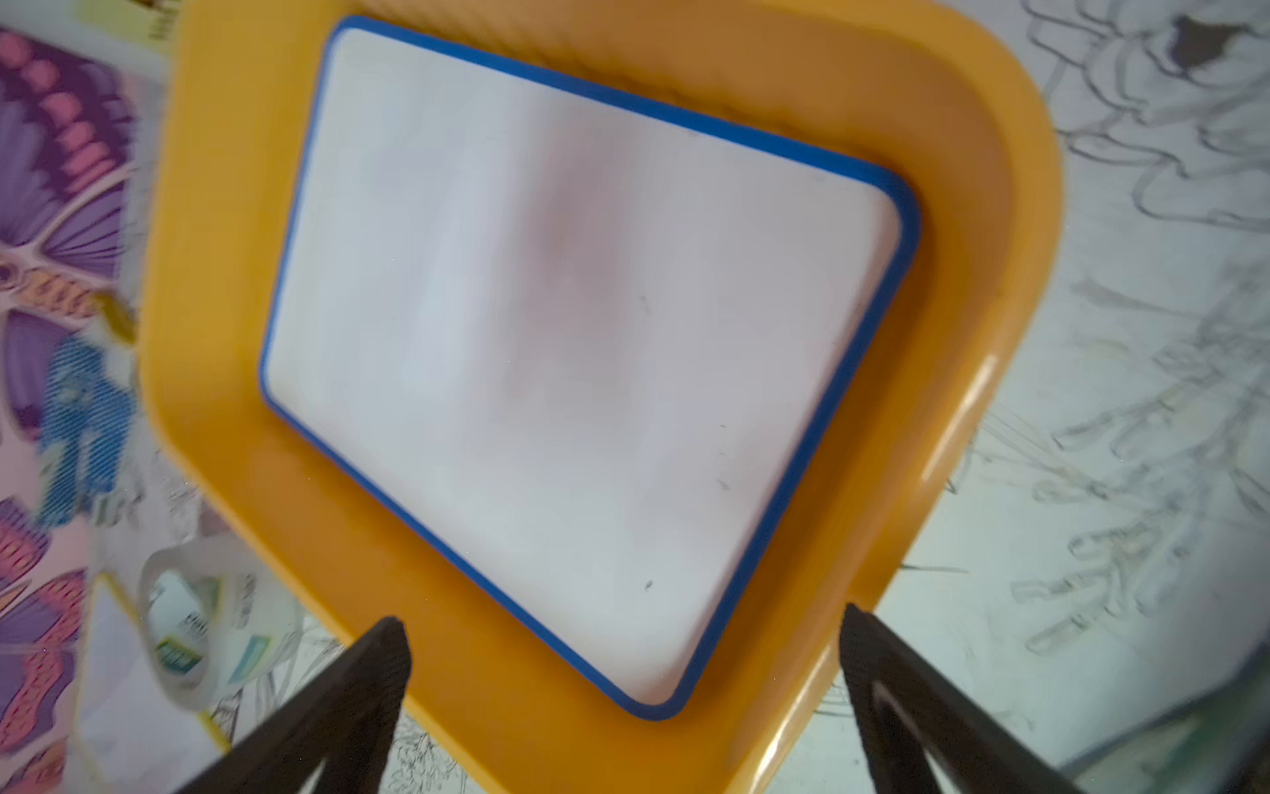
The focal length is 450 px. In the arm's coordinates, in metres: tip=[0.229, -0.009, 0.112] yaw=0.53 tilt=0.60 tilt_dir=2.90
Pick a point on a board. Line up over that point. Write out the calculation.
Board: at (550, 345)
Going straight down, the gripper lands at: (721, 522)
Error right in the picture ≈ -0.075 m
Error up in the picture ≈ 0.062 m
Picture right, in the arm's axes = (cos(yaw), sin(yaw)) = (cos(0.53), sin(0.53)) = (0.863, 0.506)
Picture up, in the arm's axes = (-sin(yaw), cos(yaw)) = (-0.506, 0.863)
Move = error right × picture right + error up × picture up = -0.075 × (0.863, 0.506) + 0.062 × (-0.506, 0.863) = (-0.096, 0.016) m
Target = tip + move = (0.229, -0.009) + (-0.096, 0.016) = (0.133, 0.007) m
Distance to move = √((-0.096)² + 0.016²) = 0.097 m
Already lined up (within 0.02 m)? 0.097 ≥ 0.02, so no
